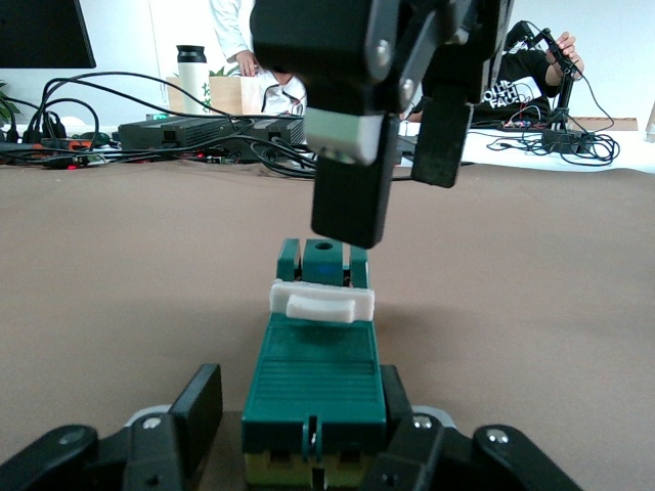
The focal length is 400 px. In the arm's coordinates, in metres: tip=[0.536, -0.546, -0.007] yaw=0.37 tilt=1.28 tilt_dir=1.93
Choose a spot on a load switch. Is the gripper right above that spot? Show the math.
Load switch: pixel (317, 358)
Where the gripper would land: (305, 400)
Error right in the picture ≈ 0.006 m
Error up in the picture ≈ -0.013 m (measured in the arm's xy plane; from this camera angle, the point appears above the landing spot)
Picture right, in the arm's axes = (cos(yaw), sin(yaw)) = (cos(0.37), sin(0.37)) = (0.932, 0.362)
Picture up, in the arm's axes = (-sin(yaw), cos(yaw)) = (-0.362, 0.932)
Move = error right × picture right + error up × picture up = 0.006 × (0.932, 0.362) + (-0.013) × (-0.362, 0.932) = (0.010, -0.010) m
Goal = tip + move = (0.536, -0.546) + (0.010, -0.010) = (0.546, -0.556) m
Distance to move = √(0.010² + (-0.010)²) = 0.014 m
Lined up (within 0.02 m)? 0.014 < 0.02, so yes
